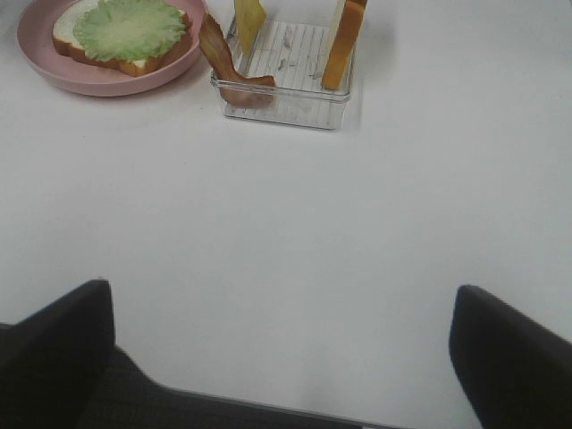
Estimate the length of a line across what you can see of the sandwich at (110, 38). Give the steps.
Physical size ≈ 14.5 cm
Opposite edges: (52, 38), (190, 38)
Size in pixels = 190 - 52 = 138 px
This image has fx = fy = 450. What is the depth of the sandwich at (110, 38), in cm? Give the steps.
Depth = focal length × physical size / size in pixels = 450 × 14.5 / 138 = 47.3 cm
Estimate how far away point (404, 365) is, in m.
0.320
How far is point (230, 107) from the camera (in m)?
0.441
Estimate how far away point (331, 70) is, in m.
0.458
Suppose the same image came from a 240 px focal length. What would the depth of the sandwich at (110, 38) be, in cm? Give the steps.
Depth = focal length × physical size / size in pixels = 240 × 14.5 / 138 = 25.2 cm
